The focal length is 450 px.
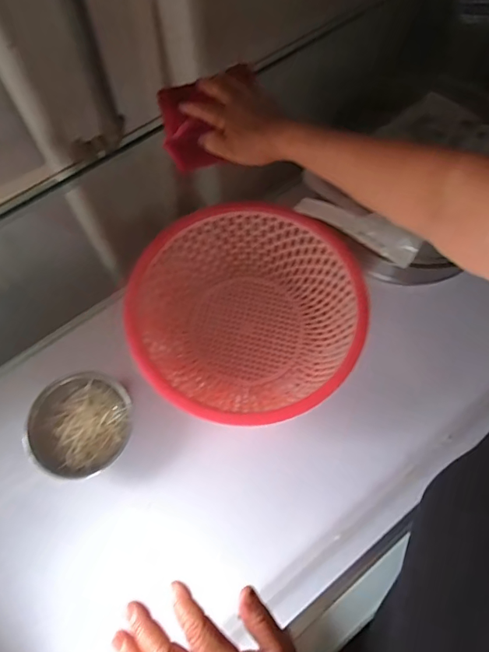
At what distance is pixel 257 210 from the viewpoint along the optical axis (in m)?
0.711

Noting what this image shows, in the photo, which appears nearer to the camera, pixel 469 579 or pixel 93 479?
pixel 469 579

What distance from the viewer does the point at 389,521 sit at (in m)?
0.642

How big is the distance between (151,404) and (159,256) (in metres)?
0.233

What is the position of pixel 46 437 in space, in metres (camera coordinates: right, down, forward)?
(-0.290, 0.164, 0.660)

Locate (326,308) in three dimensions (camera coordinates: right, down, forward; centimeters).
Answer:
(13.4, -2.9, 73.6)

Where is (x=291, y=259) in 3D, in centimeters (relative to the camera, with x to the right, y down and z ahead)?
(8.0, -11.3, 76.4)

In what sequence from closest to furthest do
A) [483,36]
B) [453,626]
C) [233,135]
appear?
[453,626], [233,135], [483,36]

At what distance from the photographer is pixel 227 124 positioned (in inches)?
20.24

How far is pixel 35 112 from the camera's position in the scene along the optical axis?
0.473 meters

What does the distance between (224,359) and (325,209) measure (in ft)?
0.923

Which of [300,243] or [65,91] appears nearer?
[65,91]

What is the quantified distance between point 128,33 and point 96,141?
19.5 cm

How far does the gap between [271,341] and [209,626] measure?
476mm

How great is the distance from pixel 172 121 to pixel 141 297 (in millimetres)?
257

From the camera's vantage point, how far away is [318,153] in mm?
456

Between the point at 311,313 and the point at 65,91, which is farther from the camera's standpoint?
the point at 311,313

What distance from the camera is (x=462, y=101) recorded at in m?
0.754

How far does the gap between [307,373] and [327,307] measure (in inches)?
4.50

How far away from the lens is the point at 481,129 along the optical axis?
30.42 inches

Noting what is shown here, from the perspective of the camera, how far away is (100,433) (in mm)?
677

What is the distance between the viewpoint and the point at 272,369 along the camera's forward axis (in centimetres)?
72.7

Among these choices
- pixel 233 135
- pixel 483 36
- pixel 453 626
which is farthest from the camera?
pixel 483 36
